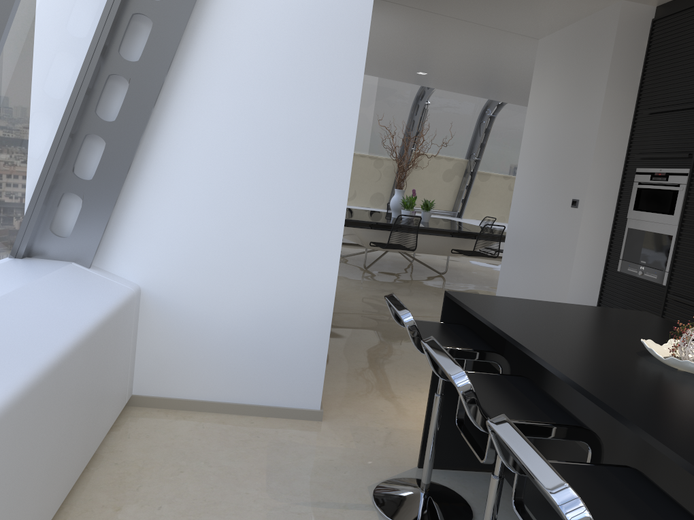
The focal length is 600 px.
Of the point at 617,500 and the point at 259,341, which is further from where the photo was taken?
the point at 259,341

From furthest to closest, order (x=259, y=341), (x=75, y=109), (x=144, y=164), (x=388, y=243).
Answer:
1. (x=388, y=243)
2. (x=259, y=341)
3. (x=144, y=164)
4. (x=75, y=109)

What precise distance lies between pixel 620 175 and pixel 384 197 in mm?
7230

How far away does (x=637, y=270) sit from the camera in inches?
178

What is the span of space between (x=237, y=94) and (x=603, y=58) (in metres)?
3.27

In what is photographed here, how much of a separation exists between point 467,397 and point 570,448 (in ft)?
2.83

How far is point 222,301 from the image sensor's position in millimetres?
3084

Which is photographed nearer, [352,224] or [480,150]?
[352,224]

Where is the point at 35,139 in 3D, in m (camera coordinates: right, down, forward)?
(-1.27, -0.49, 2.47)

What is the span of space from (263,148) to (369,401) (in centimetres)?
162

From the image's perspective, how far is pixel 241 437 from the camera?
292cm

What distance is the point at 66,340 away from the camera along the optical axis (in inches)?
80.3

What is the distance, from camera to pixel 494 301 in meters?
2.62

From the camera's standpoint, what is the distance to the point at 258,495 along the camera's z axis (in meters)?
2.43

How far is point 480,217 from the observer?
12.8 m

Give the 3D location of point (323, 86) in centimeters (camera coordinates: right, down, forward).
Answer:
(-12, -86, 298)

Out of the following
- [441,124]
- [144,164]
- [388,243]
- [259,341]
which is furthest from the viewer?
[441,124]

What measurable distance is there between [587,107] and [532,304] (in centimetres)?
296

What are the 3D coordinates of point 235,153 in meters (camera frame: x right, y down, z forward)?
(-0.55, -0.53, 2.98)

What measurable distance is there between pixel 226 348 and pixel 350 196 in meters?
8.74

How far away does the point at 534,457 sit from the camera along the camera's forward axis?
1103mm

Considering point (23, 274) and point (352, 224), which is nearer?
point (23, 274)

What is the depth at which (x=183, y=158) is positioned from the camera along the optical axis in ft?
9.69
